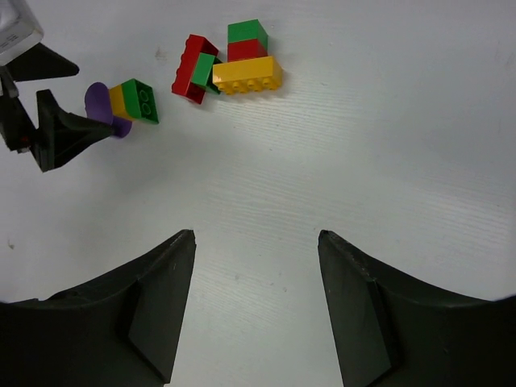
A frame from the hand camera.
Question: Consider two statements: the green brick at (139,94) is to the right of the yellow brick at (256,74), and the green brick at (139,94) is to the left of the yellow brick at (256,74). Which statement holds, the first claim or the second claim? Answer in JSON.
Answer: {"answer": "the second claim"}

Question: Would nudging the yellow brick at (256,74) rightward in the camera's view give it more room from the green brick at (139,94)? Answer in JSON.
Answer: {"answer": "yes"}

